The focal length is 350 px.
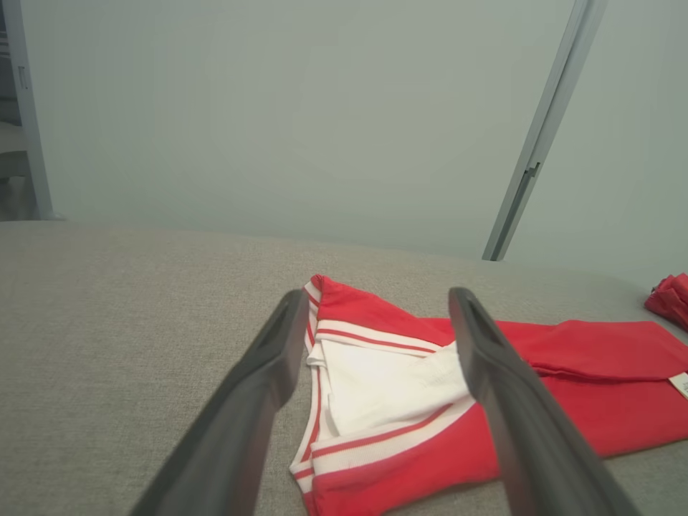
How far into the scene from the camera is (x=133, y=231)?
1.493 feet

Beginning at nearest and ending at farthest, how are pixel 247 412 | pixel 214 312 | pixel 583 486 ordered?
pixel 583 486 → pixel 247 412 → pixel 214 312

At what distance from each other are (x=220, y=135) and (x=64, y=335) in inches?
21.57

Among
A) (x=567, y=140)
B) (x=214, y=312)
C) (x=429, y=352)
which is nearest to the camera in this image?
(x=429, y=352)

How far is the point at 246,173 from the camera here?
2.514 feet

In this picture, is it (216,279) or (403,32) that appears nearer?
(216,279)

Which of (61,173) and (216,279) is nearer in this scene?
(216,279)

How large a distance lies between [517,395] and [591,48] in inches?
36.26

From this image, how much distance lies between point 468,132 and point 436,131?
74mm

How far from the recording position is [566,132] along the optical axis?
2.520 feet

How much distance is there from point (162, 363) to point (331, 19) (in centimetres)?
65.3

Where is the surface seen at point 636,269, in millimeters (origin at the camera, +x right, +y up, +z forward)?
(873, -33, 937)

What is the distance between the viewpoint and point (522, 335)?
1.083 feet

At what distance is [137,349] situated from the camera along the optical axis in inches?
10.51

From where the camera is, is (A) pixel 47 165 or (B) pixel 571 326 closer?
(B) pixel 571 326

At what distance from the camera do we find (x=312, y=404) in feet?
0.760

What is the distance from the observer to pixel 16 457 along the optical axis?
0.190 meters

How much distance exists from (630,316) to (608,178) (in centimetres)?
55.0

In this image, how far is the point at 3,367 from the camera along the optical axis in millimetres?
240

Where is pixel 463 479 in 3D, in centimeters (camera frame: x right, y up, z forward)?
(7.1, -13.4, 19.6)

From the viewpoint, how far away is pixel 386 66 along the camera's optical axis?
0.692m

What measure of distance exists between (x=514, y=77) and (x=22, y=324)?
854 mm

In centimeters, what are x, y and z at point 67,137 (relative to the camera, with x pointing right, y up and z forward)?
(-52.7, 23.0, 72.1)
